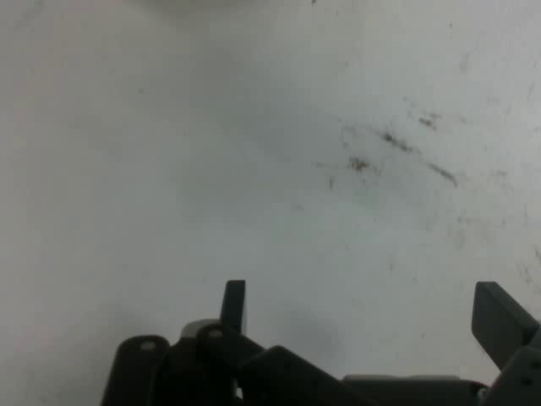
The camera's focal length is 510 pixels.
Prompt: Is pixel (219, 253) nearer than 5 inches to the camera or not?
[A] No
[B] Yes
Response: A

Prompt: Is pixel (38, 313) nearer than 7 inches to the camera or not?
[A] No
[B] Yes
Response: A

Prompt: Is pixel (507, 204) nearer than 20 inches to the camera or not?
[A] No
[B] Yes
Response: B

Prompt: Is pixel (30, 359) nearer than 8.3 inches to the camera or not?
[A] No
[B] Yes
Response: A

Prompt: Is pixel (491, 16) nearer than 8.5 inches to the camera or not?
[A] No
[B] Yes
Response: A

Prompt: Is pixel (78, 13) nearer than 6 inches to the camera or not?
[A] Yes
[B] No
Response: B

